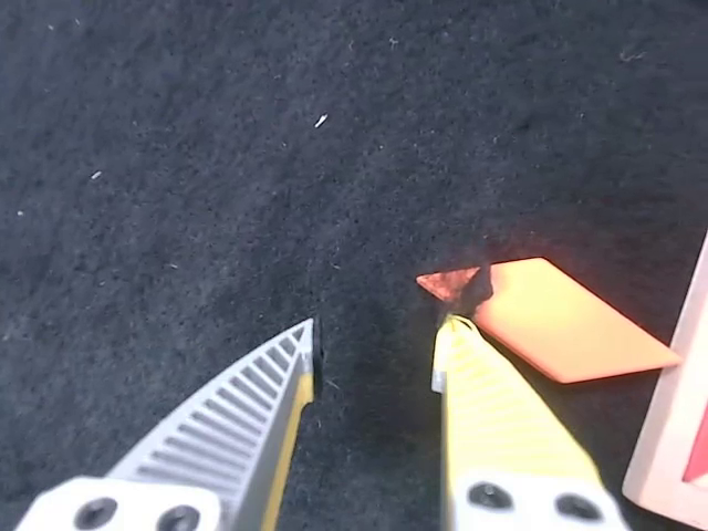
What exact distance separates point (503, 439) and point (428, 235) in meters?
0.068

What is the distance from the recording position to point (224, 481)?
0.079m

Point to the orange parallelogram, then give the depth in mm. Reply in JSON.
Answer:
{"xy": [554, 320], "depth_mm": 140}

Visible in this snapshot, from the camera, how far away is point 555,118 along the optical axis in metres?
0.145

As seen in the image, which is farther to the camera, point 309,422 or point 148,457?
point 309,422

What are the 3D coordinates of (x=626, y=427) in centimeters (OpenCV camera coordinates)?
(8.0, 4.8, 14.2)

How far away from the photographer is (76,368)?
0.142 metres

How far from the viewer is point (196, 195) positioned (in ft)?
0.471

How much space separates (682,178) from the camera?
145 mm

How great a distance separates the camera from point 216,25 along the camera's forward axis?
14.5 centimetres

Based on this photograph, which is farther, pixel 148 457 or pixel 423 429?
pixel 423 429

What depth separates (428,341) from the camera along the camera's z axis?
0.143m

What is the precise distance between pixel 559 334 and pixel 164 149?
12.2 centimetres

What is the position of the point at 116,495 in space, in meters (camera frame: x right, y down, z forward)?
(-0.032, 0.034, 0.072)

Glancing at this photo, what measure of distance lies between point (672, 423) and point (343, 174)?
11.5 centimetres

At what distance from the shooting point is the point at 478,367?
0.109m

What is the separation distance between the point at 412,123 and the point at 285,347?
73 mm
